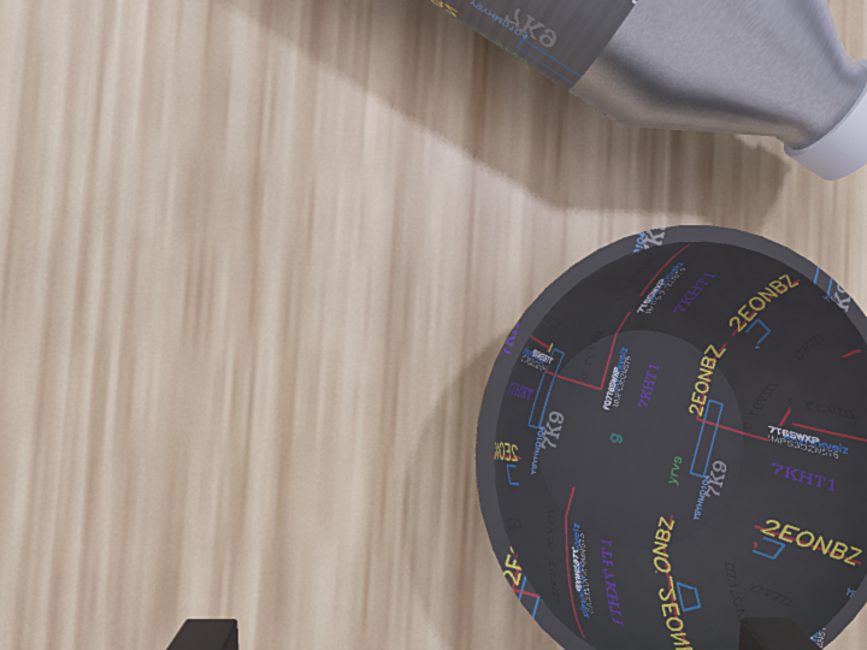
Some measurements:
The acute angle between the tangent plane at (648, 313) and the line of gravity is 46 degrees.
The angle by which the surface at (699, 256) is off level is 69 degrees.
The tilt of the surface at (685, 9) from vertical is 54 degrees.
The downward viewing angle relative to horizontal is 81 degrees.
